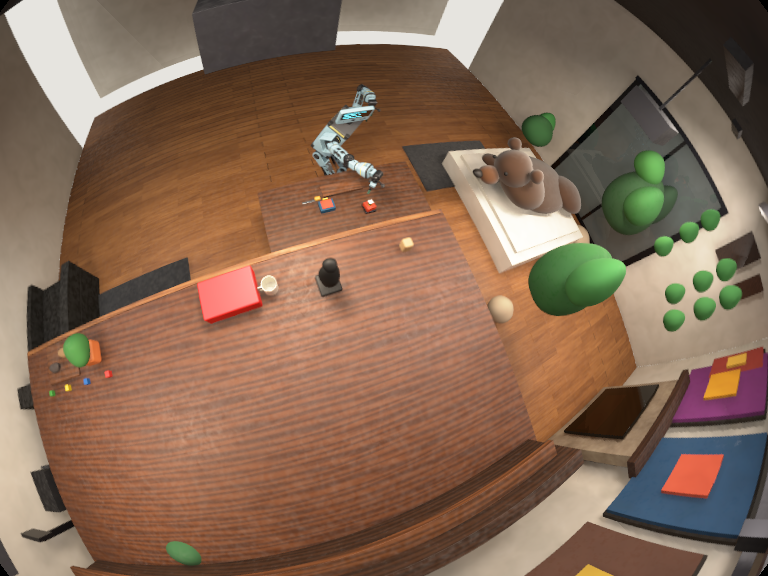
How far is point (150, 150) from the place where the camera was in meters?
3.185

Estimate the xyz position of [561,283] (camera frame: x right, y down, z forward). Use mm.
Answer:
(1454, -37, 2025)

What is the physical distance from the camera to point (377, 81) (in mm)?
4536

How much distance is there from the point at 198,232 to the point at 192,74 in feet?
13.999

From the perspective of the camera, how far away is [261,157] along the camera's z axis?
3.512 metres

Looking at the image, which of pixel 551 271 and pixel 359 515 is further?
pixel 551 271

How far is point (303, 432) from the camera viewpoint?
166.4 cm

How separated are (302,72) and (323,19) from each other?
16.997ft

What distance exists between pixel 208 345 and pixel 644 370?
254.31 inches

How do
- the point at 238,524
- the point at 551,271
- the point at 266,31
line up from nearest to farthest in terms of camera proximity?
the point at 266,31 → the point at 238,524 → the point at 551,271

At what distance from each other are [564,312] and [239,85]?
6.151 m

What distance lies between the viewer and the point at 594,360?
368.1 centimetres

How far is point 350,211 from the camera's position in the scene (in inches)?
101.81

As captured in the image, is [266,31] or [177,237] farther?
[177,237]

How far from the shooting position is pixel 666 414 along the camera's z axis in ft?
6.028

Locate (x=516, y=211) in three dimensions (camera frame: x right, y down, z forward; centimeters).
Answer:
(187.9, -108.5, 364.6)

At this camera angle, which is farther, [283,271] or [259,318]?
[283,271]

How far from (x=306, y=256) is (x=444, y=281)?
1069mm

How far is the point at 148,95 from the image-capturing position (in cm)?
350.2

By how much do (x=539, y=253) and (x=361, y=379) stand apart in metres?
3.120

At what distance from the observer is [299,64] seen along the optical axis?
4354 millimetres

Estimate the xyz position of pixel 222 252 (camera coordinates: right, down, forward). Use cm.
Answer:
(-193.4, -42.5, 302.2)

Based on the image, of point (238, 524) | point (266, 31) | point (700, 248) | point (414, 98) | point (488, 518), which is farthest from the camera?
point (414, 98)
